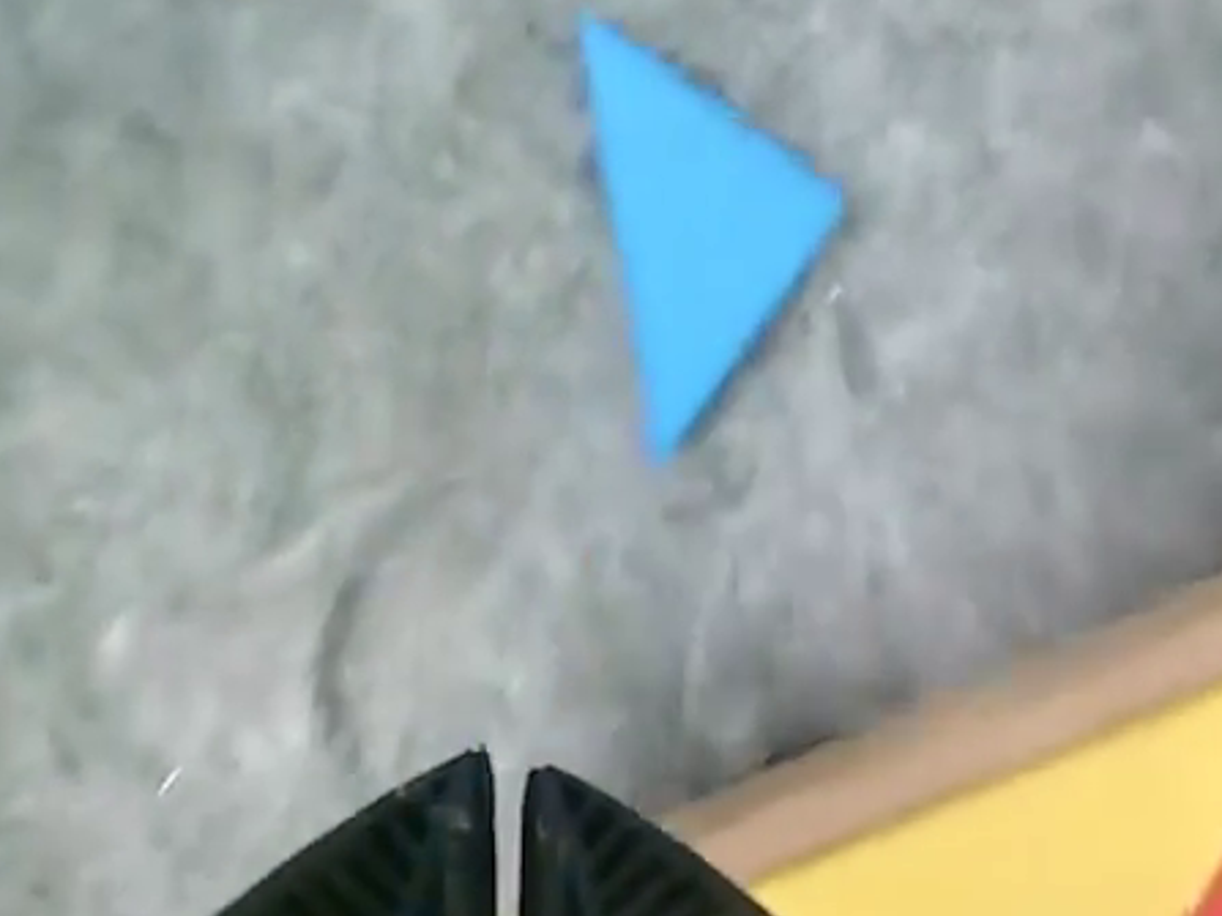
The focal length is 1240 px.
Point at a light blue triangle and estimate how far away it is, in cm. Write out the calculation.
Position in the image: (703, 211)
Edges: (617, 237), (840, 197)
Apparent size = sqrt((840 - 617)**2 + (237 - 197)**2) = 227 px
Physical size ~ 2.5 cm
Distance from the camera = focal length * physical size / apparent size = 1240 * 2.5 / 227 = 13.7 cm
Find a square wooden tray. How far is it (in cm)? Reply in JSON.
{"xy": [936, 723], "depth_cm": 16.1}
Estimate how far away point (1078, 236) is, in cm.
14.8
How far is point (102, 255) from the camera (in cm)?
14.0
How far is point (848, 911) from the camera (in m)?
0.16
